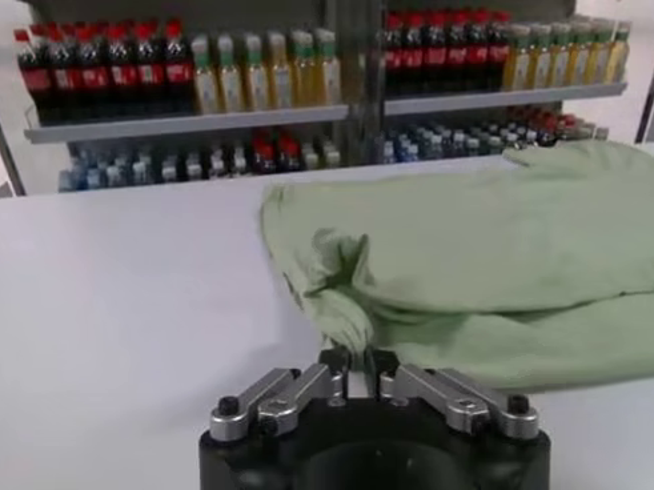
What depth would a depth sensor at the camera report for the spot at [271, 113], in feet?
4.1
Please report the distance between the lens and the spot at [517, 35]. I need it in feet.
4.4
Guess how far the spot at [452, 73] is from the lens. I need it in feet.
4.5
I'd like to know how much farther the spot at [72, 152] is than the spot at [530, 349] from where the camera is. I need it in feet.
3.9
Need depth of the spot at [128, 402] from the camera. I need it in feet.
0.8
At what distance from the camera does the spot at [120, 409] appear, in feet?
0.8
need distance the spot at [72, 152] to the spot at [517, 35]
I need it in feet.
4.9
